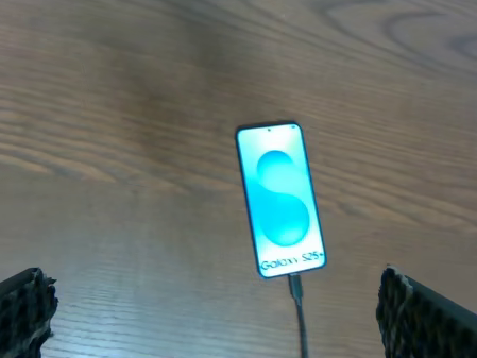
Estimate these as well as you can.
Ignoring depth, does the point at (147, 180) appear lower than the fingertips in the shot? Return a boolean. false
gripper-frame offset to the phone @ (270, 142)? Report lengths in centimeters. 5.5 right, 6.4 down, 27.6 forward
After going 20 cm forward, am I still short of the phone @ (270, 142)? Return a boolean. true
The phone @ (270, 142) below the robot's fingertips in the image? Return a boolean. false
